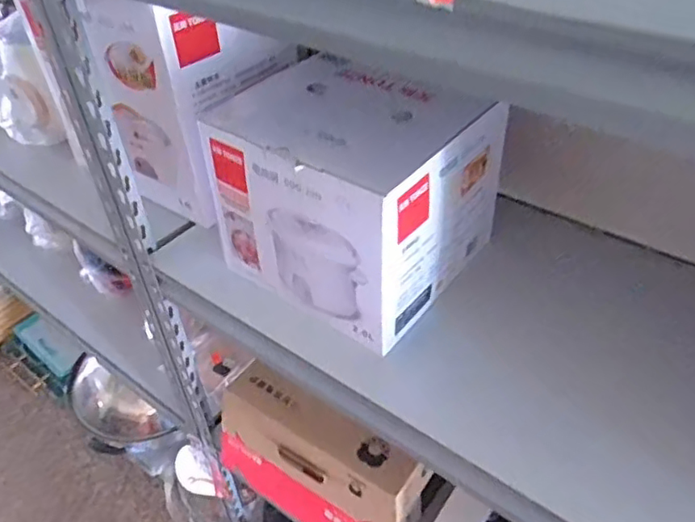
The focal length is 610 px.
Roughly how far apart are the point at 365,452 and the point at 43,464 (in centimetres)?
119.9

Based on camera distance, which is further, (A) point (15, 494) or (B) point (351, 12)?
(A) point (15, 494)

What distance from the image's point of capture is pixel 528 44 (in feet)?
1.00

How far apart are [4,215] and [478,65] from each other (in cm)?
161.0

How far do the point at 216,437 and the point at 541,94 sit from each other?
0.89 meters

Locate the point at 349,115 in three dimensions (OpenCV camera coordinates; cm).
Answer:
(0.2, -14.7, 61.0)

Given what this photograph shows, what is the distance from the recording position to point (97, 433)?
1536 mm

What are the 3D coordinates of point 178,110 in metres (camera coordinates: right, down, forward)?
(-0.205, -0.183, 0.732)

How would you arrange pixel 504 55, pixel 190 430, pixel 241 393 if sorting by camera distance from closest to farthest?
pixel 504 55
pixel 241 393
pixel 190 430

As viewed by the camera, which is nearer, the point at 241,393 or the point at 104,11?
the point at 104,11

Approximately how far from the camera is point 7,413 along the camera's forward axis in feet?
5.64

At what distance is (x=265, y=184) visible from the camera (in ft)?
2.03

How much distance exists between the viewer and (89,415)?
5.075ft

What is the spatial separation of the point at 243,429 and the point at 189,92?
0.51m

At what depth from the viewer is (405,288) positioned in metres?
0.63

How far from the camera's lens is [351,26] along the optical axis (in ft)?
1.20

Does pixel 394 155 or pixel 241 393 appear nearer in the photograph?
pixel 394 155

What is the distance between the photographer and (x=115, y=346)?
1.27 m

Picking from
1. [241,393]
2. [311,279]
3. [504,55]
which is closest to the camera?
[504,55]

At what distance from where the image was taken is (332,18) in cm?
37.2

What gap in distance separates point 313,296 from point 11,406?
145.2 centimetres

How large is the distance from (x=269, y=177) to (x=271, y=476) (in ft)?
1.78

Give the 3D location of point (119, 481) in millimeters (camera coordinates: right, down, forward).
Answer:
(-617, 596, 1653)
